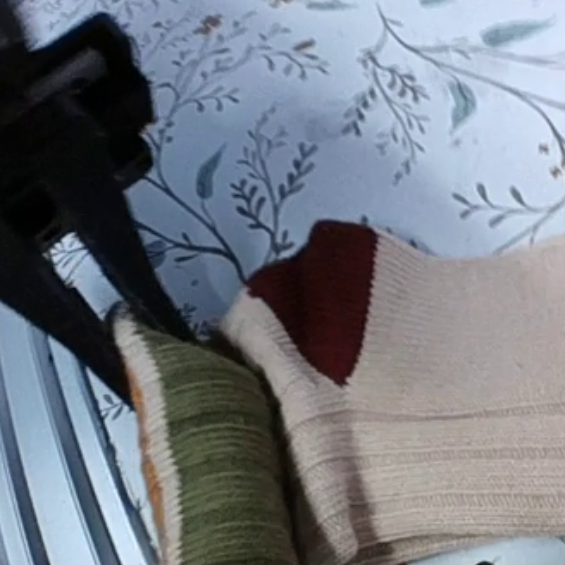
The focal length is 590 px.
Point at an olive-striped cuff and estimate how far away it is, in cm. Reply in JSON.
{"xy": [214, 479], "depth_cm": 12.4}
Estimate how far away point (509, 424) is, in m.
0.132
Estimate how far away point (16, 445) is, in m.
0.210
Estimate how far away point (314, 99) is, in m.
0.233
